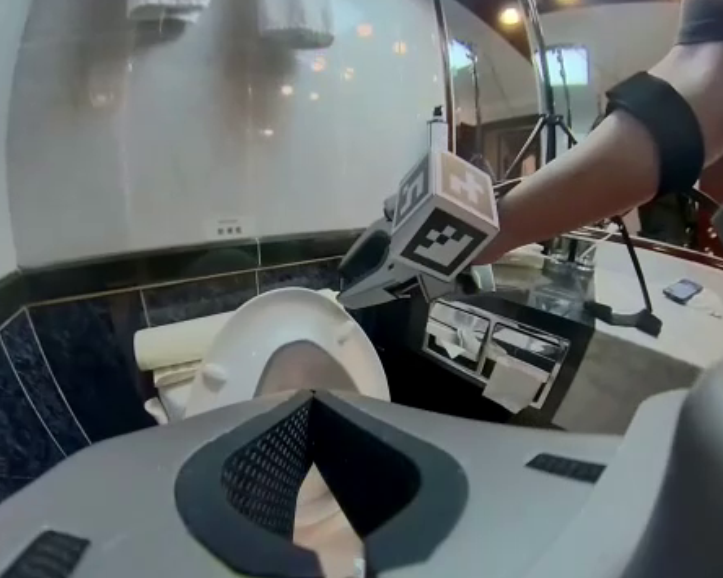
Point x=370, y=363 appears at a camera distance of 44.1 centimeters.
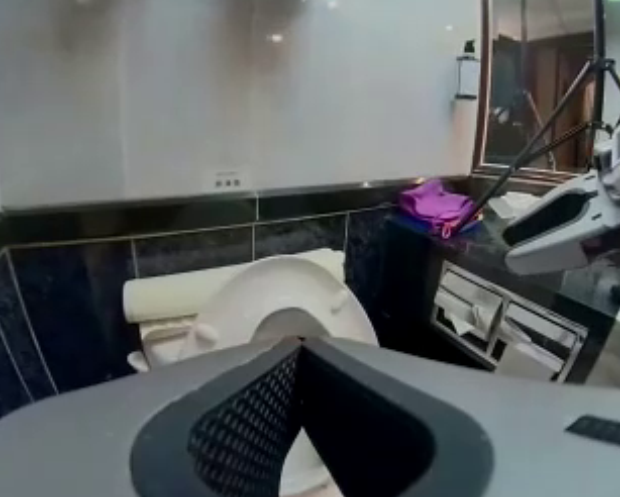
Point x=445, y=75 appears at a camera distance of 69.6 centimeters.
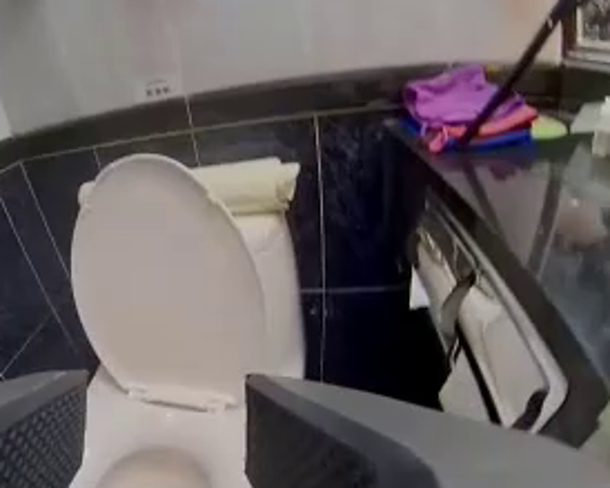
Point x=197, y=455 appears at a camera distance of 50.4 centimeters.
